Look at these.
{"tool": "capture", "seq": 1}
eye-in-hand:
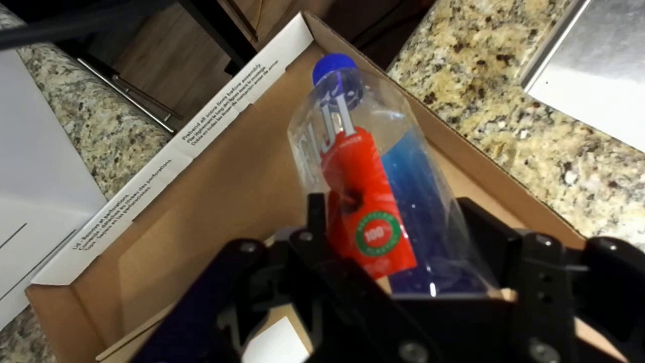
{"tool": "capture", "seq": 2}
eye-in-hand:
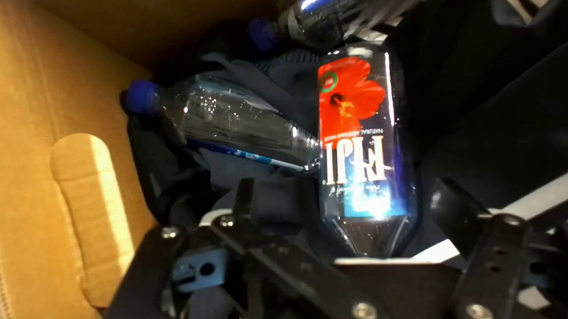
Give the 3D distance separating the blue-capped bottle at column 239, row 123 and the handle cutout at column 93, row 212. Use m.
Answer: Approx. 0.133 m.
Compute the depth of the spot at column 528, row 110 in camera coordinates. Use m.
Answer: Approx. 0.185 m.
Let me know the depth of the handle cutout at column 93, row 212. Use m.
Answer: Approx. 0.192 m.
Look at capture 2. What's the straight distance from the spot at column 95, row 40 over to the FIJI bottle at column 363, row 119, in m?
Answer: Approx. 0.236 m.
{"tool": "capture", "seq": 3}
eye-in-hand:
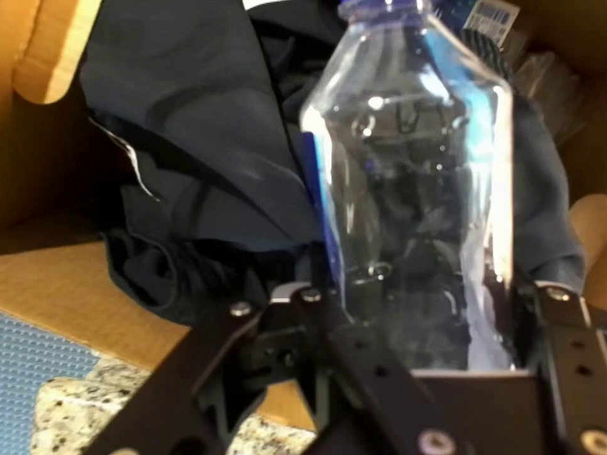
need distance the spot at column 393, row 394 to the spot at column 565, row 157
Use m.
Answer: Approx. 0.379 m.
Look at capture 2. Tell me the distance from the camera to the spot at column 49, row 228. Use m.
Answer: Approx. 0.174 m.
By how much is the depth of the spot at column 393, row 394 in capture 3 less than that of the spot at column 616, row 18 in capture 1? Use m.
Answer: 0.212 m.
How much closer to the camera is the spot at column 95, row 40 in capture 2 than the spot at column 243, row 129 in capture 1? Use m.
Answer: 0.053 m.
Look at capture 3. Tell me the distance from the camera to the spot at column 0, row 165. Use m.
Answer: Approx. 0.305 m.
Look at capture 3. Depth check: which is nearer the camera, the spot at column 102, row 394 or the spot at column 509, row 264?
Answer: The spot at column 509, row 264.
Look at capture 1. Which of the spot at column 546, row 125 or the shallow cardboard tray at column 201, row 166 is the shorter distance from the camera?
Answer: The spot at column 546, row 125.
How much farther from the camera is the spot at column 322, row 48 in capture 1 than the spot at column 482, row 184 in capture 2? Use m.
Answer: 0.119 m.
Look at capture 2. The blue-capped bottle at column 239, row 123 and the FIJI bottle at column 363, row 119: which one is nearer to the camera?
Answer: The FIJI bottle.
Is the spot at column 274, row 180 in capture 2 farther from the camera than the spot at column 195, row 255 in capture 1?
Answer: No.
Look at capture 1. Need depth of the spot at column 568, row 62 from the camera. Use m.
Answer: Approx. 0.292 m.
